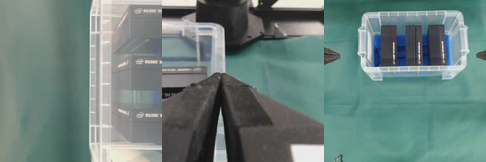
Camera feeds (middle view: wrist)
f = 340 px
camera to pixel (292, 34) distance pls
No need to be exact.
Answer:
79 cm
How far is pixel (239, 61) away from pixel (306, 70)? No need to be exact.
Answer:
13 cm
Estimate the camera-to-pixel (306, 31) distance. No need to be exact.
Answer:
81 cm
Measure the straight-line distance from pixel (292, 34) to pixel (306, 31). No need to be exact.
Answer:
4 cm
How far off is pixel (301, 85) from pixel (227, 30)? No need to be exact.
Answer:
20 cm
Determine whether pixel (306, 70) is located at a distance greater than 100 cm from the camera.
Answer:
No
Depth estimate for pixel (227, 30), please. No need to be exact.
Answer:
71 cm
